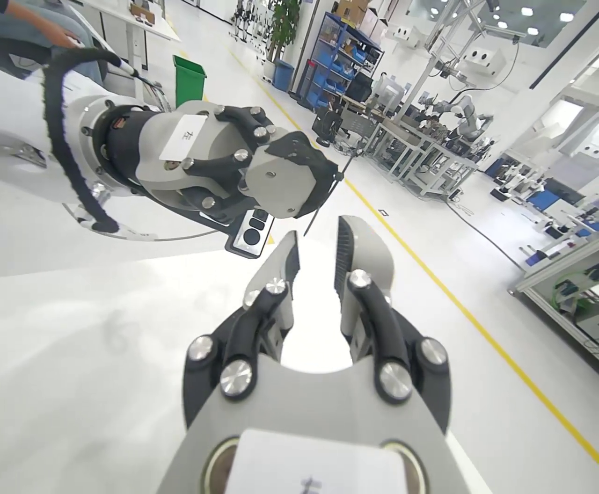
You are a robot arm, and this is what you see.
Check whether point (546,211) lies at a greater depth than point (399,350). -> yes
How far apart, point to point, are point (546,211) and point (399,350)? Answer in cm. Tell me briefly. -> About 782.4 centimeters apart.
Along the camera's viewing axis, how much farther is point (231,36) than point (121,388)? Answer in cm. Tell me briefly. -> Around 484.7 centimeters, I think.
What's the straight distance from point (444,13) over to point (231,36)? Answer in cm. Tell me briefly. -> Somewhere around 474.6 centimeters.
